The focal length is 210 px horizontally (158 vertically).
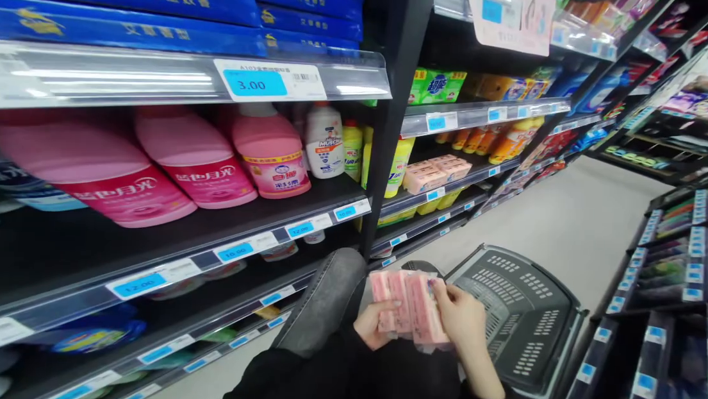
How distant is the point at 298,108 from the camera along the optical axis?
1.291 feet

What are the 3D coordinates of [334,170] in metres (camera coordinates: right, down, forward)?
(-0.040, -0.089, 0.485)

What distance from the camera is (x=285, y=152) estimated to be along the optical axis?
350mm

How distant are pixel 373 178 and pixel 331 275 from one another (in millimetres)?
308

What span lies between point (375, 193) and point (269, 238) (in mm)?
215

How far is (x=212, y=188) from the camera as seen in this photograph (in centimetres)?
37.6

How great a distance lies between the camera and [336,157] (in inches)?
18.14

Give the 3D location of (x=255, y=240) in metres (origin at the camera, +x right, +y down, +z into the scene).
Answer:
(-0.158, 0.088, 0.384)

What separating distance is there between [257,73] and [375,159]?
8.37 inches

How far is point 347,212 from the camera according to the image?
43.9cm

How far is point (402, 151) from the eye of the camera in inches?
16.26

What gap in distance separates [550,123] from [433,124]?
2.348 feet

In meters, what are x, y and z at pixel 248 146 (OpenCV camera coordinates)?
(-0.151, -0.104, 0.331)

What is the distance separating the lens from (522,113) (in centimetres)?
43.9

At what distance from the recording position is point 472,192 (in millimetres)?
1013

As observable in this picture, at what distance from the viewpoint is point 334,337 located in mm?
345

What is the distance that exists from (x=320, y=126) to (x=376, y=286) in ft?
1.258

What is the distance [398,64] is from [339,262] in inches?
20.08
